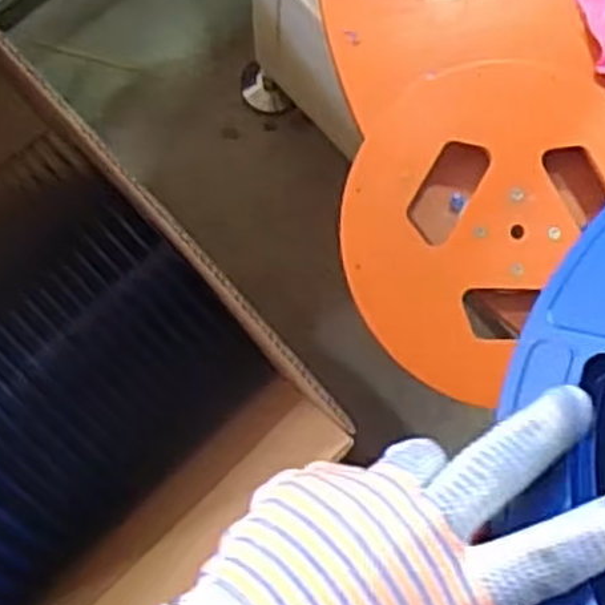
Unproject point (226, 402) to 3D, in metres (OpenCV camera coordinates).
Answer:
(-0.075, 0.100, 0.953)

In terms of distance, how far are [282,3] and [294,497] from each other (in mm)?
716

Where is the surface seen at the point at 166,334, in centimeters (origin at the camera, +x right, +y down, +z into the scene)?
(-13.1, 3.0, 92.7)

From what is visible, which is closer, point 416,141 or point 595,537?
point 595,537

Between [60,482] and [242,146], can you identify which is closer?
[60,482]

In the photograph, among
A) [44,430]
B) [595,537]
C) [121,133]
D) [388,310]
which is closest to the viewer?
[595,537]

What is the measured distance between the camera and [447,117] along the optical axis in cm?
72.5

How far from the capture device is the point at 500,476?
1.008 feet

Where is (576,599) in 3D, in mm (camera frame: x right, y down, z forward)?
(92, 99, 304)

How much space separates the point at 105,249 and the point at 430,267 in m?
0.345

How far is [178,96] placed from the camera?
126.9 centimetres

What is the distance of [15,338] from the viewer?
0.893 m

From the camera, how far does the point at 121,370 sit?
3.018 feet

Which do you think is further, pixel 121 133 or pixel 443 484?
pixel 121 133

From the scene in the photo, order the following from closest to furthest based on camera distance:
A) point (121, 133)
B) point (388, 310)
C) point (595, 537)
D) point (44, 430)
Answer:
point (595, 537), point (388, 310), point (44, 430), point (121, 133)

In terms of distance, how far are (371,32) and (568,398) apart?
0.521m

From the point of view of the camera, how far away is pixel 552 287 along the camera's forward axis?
378 mm

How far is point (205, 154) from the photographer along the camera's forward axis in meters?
1.263

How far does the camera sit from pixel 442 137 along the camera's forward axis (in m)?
0.724

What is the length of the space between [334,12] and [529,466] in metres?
0.558

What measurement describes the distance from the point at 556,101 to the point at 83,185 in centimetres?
45.4

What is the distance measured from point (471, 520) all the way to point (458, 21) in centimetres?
57.2

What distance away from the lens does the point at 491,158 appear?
72.8 cm
